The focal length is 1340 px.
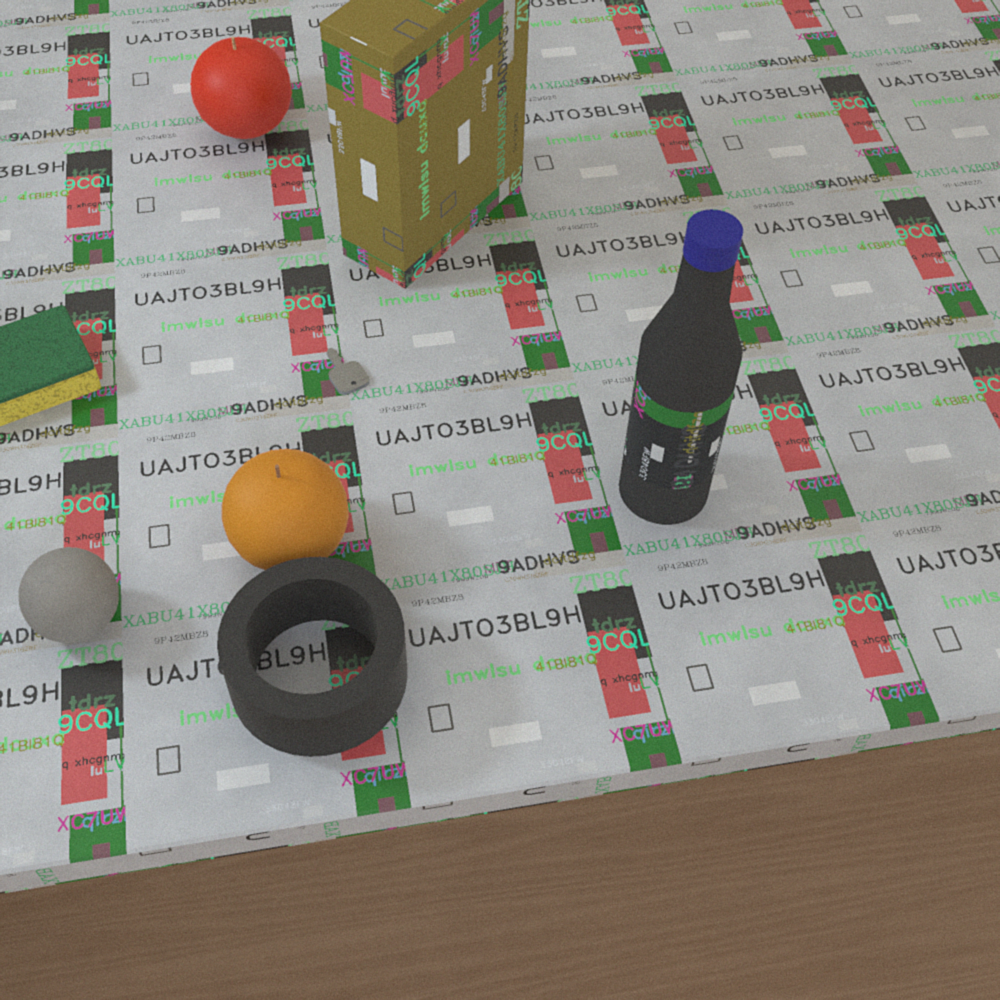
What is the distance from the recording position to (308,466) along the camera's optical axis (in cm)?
81.5

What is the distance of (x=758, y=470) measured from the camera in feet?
2.972

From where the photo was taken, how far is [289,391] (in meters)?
0.939

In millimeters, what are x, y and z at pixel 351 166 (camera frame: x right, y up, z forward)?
(-104, 233, 937)

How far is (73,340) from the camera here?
3.039 ft

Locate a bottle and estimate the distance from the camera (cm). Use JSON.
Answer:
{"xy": [685, 380], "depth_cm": 76.5}

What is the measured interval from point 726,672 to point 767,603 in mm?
58

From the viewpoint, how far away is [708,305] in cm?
73.3

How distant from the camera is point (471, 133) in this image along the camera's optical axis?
0.964 m

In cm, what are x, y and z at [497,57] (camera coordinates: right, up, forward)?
(-0.2, 31.0, 94.1)

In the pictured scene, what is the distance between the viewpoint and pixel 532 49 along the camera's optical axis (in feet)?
3.850

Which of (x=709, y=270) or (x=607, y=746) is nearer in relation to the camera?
(x=709, y=270)

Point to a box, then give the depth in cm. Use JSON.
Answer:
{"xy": [423, 123], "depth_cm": 90.3}

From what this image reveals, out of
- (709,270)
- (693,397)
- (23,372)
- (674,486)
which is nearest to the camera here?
(709,270)

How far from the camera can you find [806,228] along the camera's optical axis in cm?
104.6

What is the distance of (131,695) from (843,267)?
0.606m

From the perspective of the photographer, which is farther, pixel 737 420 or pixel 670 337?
pixel 737 420

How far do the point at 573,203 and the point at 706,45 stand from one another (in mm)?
242

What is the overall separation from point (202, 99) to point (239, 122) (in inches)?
1.30
